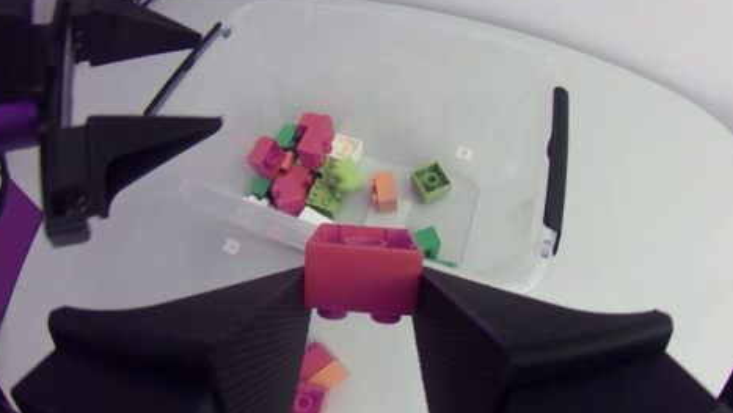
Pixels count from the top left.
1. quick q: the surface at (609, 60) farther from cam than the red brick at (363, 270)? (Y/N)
Y
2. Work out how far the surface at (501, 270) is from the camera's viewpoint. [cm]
approximately 21.9 centimetres
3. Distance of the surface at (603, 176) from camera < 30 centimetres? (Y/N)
N
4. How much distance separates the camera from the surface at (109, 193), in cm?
approximately 13.8 centimetres
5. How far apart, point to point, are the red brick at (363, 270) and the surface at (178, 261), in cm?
approximately 35.1 centimetres
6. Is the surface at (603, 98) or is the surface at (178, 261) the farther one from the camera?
the surface at (603, 98)
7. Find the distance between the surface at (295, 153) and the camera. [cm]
approximately 38.0 centimetres
